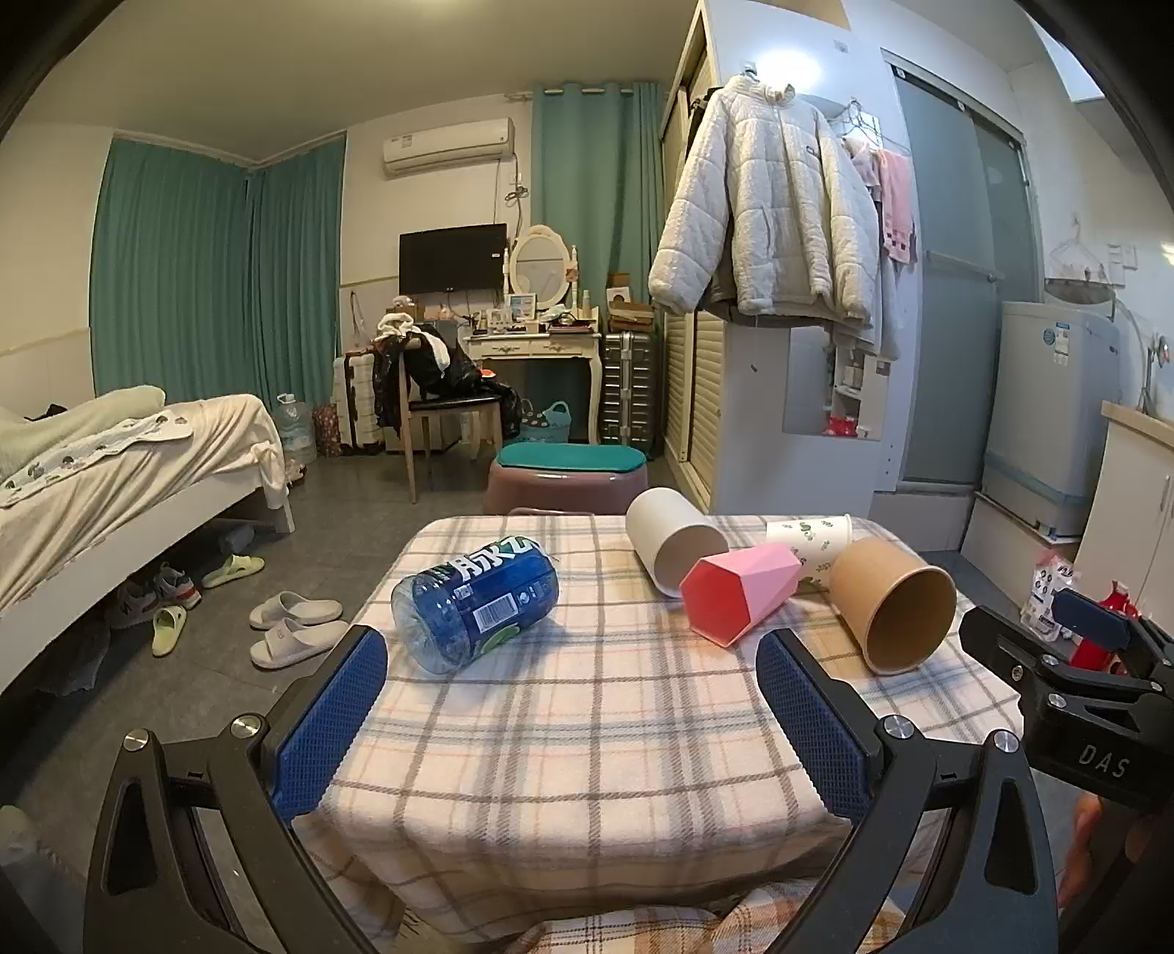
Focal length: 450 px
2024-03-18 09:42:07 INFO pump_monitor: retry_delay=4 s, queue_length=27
Q: Before I do anything, I need to know how wide the blue-labelled plastic bottle at (478,606) is. Tell me briefly.
A: About 0.066 m across.
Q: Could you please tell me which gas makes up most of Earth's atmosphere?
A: Nitrogen
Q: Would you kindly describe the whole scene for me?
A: The view is of a lived-in room with a bed on the left, a dressing table and a television at the back, and a pale padded jacket hanging on the right. In front, a cloth-covered table holds several containers lying on it, with the dark jaws of a gripper reaching in from the bottom. Slippers and shoes are on the grey floor beside the bed.
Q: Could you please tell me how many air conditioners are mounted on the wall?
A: Just one
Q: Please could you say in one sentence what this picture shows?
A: It shows a gripper facing a table with a few containers on it, in a furnished bedroom with green-blue curtains.
Q: Depth-wise, the pink faceted cup at (738,591) or the white leaf-print cup at (811,544): which comes first? Tell me briefly.
A: Going with the pink faceted cup.
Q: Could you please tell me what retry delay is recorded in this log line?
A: The recorded retry delay is 4 s.
